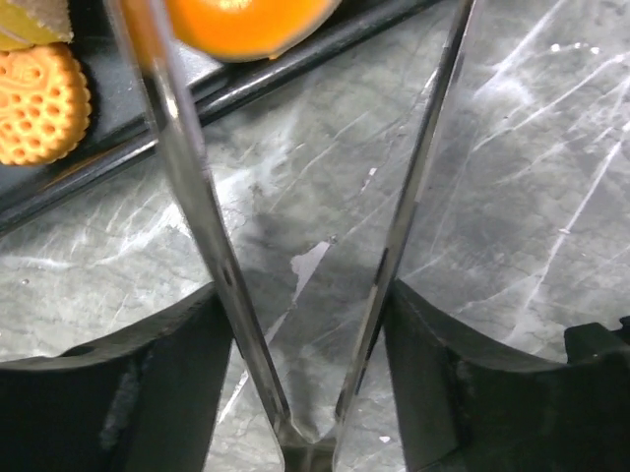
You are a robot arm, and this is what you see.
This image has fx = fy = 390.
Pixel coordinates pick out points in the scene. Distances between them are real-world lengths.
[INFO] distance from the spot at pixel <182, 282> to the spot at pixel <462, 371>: 12.0 cm
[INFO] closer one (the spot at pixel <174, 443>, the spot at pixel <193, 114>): The spot at pixel <174, 443>
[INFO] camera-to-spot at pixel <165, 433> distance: 8.2 cm
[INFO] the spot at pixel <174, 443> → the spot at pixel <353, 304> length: 8.4 cm
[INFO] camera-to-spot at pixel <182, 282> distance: 15.3 cm
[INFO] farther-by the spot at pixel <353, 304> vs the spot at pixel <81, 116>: 2.8 cm
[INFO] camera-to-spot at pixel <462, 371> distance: 6.2 cm
